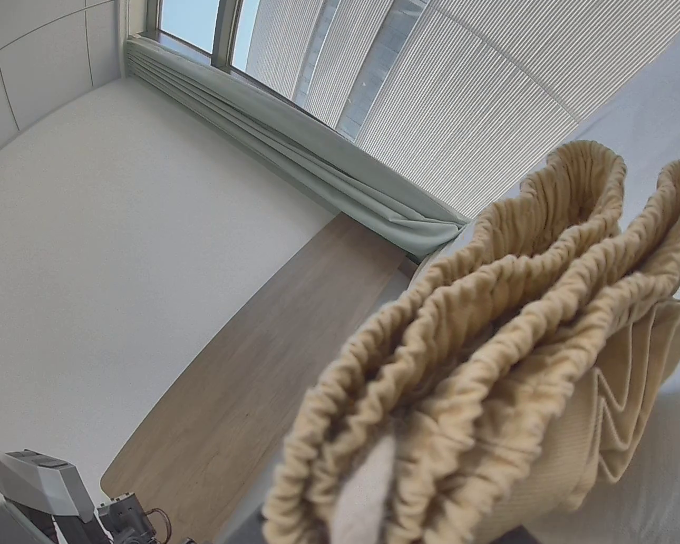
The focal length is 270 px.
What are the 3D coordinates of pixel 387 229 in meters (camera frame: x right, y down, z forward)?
(0.207, -0.190, 1.185)

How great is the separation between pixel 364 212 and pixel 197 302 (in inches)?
30.75

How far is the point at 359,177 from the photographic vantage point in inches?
45.67

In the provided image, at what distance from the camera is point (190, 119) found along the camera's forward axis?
1.479 metres

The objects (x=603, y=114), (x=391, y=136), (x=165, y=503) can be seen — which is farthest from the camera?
(x=391, y=136)

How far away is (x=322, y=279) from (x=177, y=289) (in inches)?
22.77

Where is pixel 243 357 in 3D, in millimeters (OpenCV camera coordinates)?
(-336, 286, 899)

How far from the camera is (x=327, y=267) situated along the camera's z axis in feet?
3.849

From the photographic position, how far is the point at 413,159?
1110 mm

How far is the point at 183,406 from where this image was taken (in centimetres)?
76.7

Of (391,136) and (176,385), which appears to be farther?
(391,136)

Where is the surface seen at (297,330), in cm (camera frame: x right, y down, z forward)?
(-16.1, 21.5, 99.7)

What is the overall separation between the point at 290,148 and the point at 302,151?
0.066 m

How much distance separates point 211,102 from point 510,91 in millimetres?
1434

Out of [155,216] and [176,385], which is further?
[155,216]

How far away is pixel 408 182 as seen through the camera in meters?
1.088

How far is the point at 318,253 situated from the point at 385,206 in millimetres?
355

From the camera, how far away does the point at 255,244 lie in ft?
3.895

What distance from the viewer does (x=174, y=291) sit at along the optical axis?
0.984m

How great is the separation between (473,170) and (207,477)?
56.47 inches

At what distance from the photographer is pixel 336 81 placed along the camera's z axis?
1.108 metres

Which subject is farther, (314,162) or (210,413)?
(314,162)

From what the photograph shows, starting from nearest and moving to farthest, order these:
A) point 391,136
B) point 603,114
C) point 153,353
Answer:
point 603,114 → point 153,353 → point 391,136
